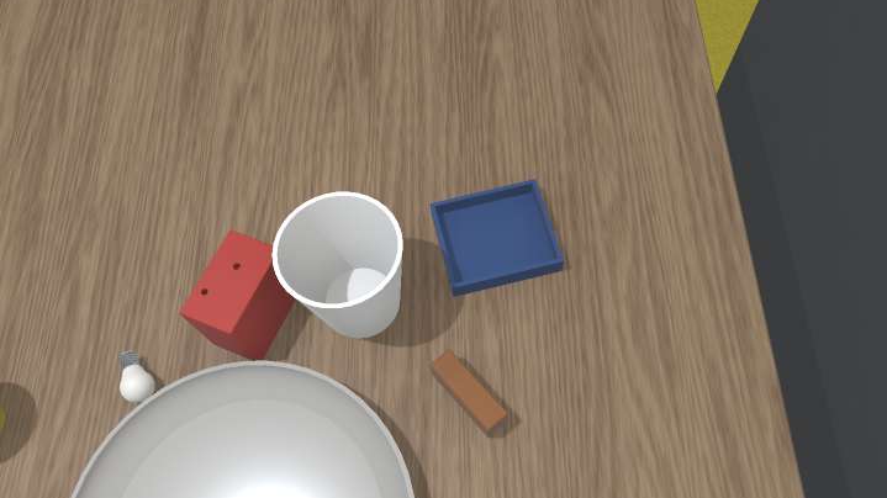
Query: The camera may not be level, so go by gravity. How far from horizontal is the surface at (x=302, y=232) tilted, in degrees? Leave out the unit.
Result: 81
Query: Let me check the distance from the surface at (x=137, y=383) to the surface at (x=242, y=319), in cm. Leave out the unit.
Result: 9
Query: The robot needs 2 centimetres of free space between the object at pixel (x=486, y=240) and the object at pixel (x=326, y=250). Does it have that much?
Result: Yes.
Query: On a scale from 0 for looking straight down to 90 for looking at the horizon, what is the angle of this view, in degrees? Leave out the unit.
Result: 28
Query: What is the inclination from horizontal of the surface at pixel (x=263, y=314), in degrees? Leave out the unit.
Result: 90
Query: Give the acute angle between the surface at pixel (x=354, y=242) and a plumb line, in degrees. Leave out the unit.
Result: 9
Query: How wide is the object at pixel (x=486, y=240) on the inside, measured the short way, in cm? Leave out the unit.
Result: 6
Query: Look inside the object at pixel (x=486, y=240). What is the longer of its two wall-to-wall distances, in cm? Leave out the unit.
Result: 7
